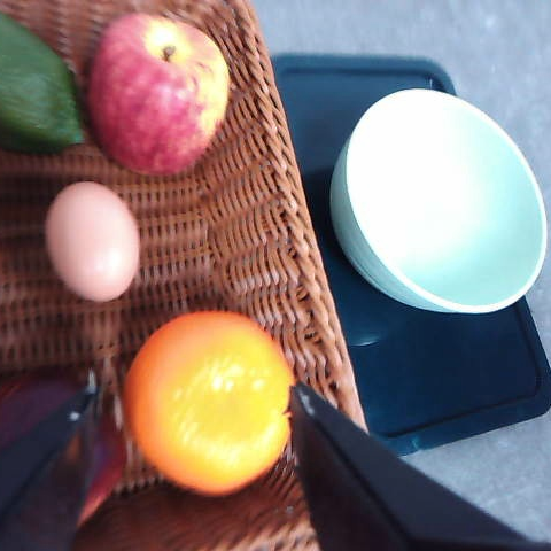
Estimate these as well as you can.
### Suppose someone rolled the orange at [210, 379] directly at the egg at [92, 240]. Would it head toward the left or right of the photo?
left

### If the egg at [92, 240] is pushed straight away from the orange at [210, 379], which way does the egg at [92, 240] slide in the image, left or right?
left

